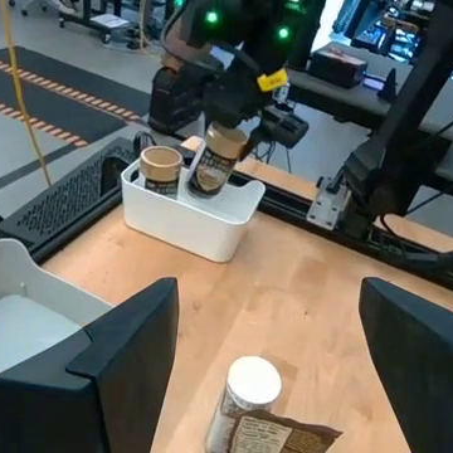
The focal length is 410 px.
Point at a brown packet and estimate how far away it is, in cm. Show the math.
Pixel: (267, 433)
Endpoints: (233, 431), (336, 431)
Span in the image = 336 - 233 = 103 px
Actual span ≈ 8.0 cm
Depth = focal length · actual span / span in the image = 410 · 8.0 / 103 = 31.8 cm
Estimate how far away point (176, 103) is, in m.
2.63
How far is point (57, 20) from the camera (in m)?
4.21
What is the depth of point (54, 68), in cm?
324.7
